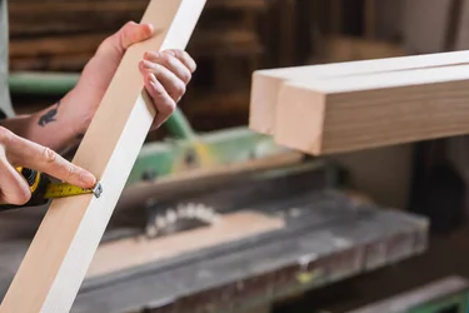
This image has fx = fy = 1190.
camera range to the workbench: 1.79 meters
the tape measure depth estimate: 1.14 meters
depth to the pale wood board located at column 180, row 241: 1.89 meters
the tape measure located at column 48, row 189 ↔ the pale wood board located at column 180, row 241 distance: 0.77 meters
depth at point column 265, row 109: 1.02 meters
point column 288, row 170 vs point column 170, row 48 depth delta: 0.88 meters
distance camera to point column 427, row 20: 2.81 meters
the workbench located at column 224, row 267 ↔ point column 427, row 20 distance: 1.29 meters
